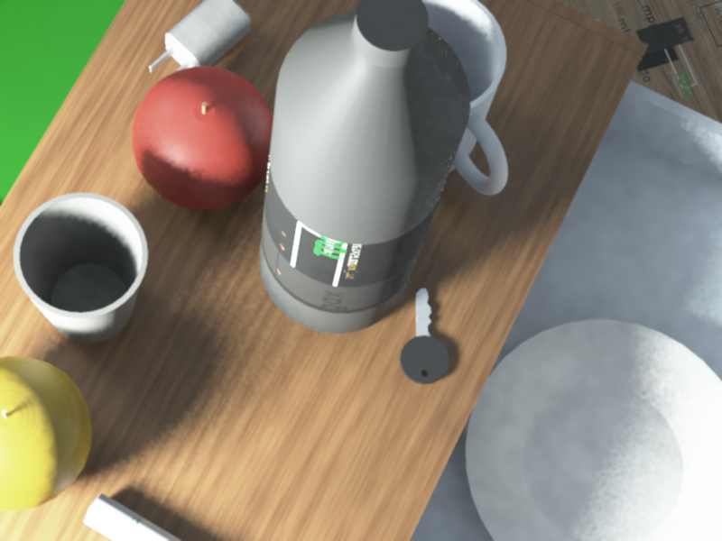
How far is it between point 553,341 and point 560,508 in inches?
3.99

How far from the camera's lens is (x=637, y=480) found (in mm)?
1054

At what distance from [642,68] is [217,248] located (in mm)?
1667

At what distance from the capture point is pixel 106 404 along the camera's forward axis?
0.964 metres

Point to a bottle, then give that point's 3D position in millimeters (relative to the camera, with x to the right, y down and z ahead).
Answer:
(358,162), at (-1, -47, 760)

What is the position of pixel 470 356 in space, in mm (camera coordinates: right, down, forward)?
(63, 49, 992)

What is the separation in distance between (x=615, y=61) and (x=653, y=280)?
5.65 inches

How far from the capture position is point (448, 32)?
998 mm

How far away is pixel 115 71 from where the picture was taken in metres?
1.028

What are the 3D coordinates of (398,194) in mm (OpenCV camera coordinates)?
(17, -34, 782)

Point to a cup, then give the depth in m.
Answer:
[82,264], 0.984 m

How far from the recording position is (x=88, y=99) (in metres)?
1.021

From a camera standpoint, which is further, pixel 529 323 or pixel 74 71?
pixel 74 71

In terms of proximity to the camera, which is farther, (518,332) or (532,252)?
(518,332)

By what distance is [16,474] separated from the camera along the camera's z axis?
88.2cm

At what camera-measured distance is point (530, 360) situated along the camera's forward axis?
106.0cm

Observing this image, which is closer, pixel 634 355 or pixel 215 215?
pixel 215 215

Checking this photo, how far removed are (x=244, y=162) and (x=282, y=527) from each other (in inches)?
7.93

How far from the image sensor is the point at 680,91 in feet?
8.393
